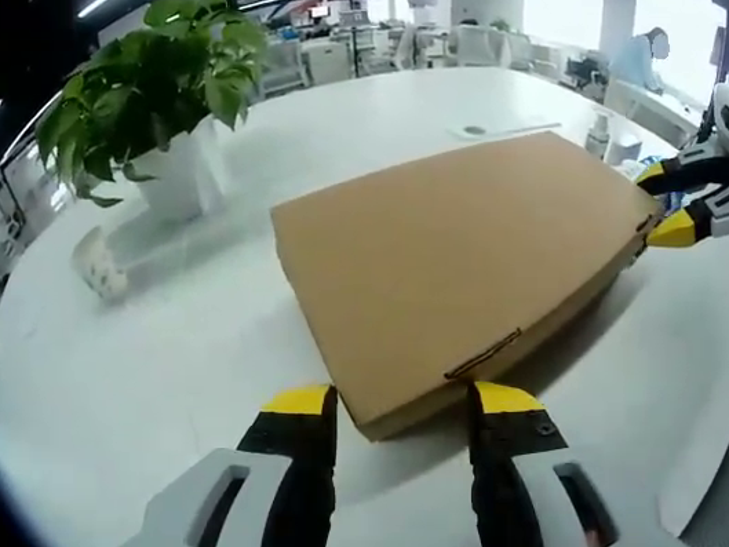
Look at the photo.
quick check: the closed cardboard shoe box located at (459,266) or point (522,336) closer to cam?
I'd say point (522,336).
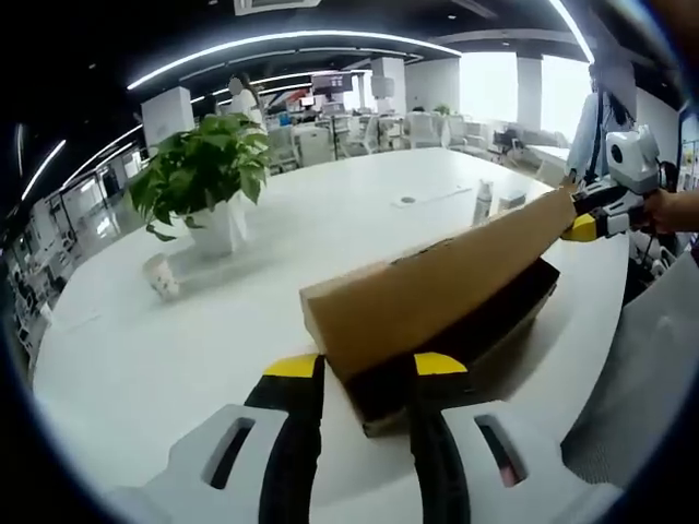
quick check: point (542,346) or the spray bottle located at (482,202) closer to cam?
I'd say point (542,346).
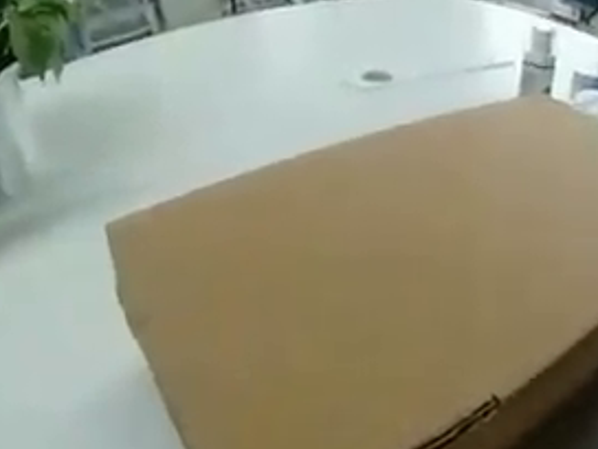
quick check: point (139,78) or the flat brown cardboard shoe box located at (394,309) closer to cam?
I'd say the flat brown cardboard shoe box located at (394,309).
